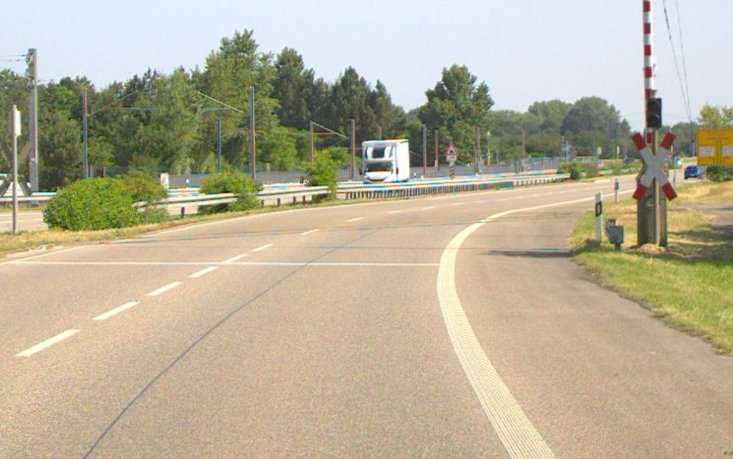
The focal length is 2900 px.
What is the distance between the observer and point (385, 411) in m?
17.9

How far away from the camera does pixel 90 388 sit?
1972cm

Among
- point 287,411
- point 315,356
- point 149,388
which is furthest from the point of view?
point 315,356

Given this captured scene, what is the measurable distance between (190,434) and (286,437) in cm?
58

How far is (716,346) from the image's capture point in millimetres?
24927

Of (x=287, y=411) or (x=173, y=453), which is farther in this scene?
(x=287, y=411)

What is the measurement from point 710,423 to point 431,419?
1.67m

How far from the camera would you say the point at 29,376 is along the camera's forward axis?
20.7 metres

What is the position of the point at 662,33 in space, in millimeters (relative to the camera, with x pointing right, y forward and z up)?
(5454, 53622, 3581)

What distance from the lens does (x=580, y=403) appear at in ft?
61.7

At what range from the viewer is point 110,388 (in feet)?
65.0

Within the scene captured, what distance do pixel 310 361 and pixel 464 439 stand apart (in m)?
6.48

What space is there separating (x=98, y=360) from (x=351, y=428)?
593 cm

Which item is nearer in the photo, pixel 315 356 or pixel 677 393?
pixel 677 393

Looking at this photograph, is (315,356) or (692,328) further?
(692,328)

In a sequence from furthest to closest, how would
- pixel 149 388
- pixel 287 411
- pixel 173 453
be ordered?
pixel 149 388, pixel 287 411, pixel 173 453

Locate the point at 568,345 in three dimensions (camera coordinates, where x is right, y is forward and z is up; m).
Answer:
(1.74, 25.11, -0.99)

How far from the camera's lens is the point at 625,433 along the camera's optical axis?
1685 cm

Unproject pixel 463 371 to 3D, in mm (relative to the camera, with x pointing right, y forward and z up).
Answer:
(729, 21745, -1055)

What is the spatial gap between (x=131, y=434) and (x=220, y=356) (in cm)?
676

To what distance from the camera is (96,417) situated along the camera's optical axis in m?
17.5

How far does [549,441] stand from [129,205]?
2241 inches

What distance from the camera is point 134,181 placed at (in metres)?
73.9
